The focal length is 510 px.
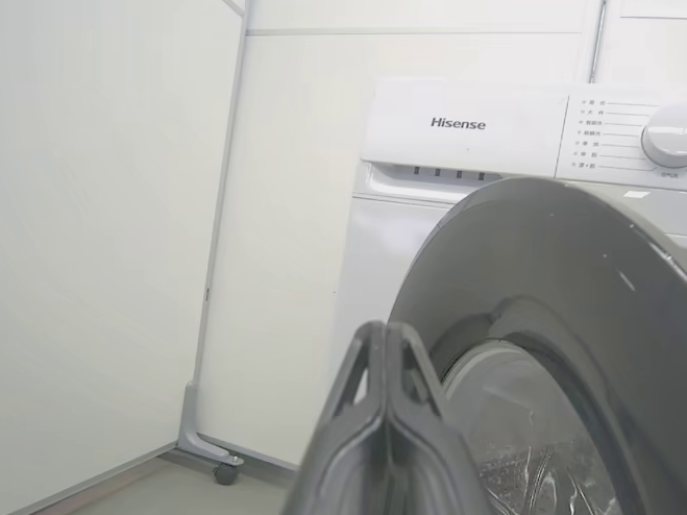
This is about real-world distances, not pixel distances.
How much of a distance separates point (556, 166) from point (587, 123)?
41 mm

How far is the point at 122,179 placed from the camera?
2.703 feet

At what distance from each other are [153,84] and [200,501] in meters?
0.731

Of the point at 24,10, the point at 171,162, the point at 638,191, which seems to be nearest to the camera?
the point at 638,191

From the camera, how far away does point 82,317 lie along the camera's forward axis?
82.5 cm

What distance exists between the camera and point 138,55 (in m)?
0.795

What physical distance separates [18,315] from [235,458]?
46.8 centimetres

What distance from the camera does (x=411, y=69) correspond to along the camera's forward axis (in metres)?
0.828

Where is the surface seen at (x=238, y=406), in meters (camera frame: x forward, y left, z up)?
(0.989, 0.192, -0.275)

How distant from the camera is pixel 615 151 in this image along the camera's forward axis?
1.288 feet

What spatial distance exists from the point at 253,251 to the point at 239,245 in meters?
0.034

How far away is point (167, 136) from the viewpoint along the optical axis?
871mm

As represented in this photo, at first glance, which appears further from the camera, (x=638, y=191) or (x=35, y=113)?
(x=35, y=113)

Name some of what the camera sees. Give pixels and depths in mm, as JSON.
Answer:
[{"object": "round white dial", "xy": [676, 136], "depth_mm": 367}]

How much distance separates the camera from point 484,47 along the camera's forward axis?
0.774 metres

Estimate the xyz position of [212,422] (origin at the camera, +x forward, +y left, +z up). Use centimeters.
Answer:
(101.8, 24.7, -31.5)

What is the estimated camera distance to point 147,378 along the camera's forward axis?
3.138 feet

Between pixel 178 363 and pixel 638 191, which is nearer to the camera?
pixel 638 191
